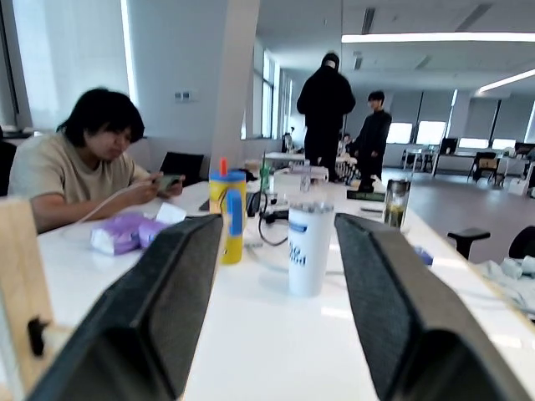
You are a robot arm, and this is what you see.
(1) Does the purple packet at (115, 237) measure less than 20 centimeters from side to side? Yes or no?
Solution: Yes.
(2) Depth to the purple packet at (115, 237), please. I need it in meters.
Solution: 0.622 meters.
